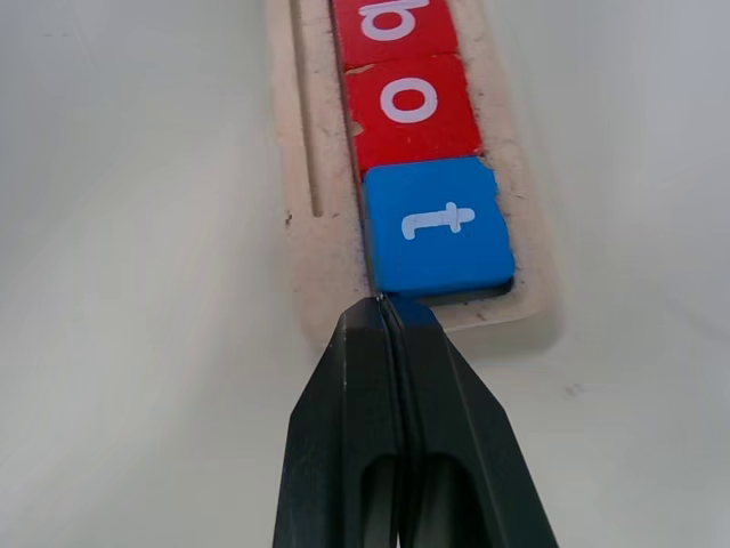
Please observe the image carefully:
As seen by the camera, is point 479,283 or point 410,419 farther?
point 479,283

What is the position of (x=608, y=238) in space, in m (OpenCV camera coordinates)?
(0.064, -0.009, 0.115)

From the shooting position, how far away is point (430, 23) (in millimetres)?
121

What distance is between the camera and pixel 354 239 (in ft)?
0.355

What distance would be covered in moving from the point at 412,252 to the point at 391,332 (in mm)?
28

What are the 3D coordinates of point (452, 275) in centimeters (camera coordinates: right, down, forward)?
(2.0, 0.0, 9.8)

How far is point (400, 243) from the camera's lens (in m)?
0.101

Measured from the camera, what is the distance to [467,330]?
0.111 meters

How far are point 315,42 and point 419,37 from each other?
0.094 ft

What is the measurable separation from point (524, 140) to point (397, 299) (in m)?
0.066

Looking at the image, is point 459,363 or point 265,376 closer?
point 459,363

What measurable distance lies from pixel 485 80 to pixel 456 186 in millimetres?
35

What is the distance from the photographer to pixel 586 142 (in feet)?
0.405

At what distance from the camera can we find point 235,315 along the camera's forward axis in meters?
0.118

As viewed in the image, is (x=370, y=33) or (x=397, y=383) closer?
(x=397, y=383)

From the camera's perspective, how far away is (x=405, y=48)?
0.118 meters

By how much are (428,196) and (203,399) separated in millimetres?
74

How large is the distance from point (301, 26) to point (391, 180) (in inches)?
2.28

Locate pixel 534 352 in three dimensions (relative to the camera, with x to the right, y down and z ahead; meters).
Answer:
(0.042, 0.019, 0.108)

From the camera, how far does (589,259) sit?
11.3cm

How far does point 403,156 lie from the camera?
0.108 metres
